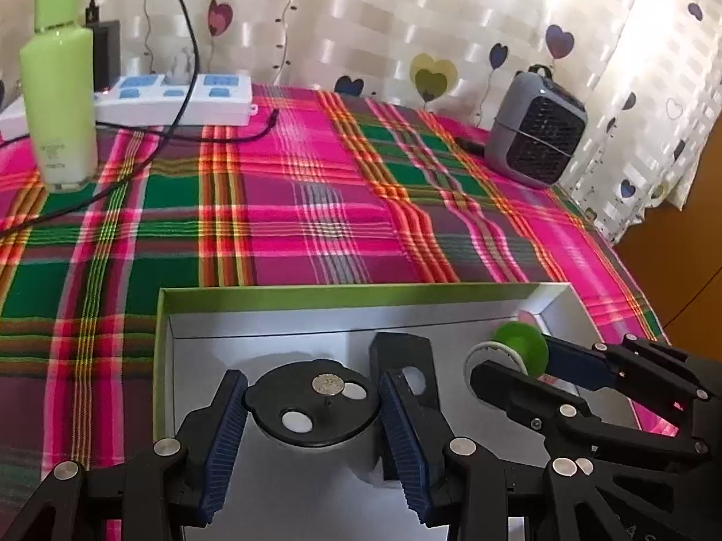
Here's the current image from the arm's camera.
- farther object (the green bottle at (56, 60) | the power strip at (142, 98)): The power strip
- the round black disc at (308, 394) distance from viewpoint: 10.7 cm
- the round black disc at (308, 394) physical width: 4.0 cm
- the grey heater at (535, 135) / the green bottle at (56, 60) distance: 42.9 cm
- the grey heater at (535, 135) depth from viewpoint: 30.7 cm
